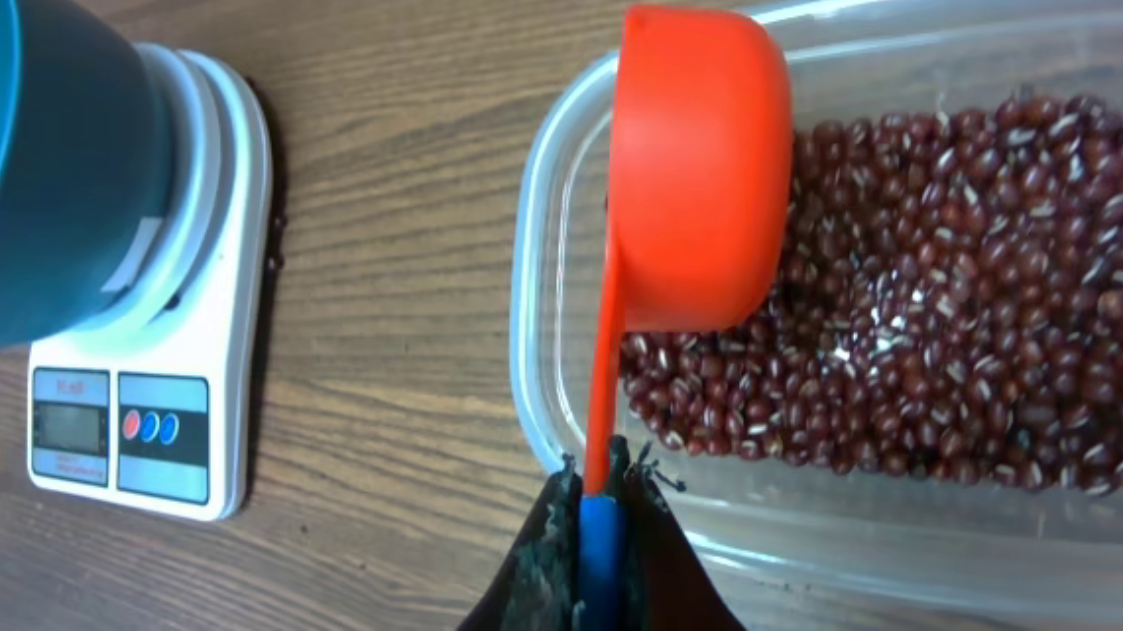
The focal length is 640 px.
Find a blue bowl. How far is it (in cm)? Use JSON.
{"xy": [81, 107], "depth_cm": 22.9}
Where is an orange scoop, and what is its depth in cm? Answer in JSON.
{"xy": [701, 107], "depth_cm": 10.1}
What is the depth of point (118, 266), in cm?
25.7
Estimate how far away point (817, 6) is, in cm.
13.4
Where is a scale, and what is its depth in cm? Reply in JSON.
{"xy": [138, 378], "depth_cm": 29.4}
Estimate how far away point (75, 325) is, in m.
0.27
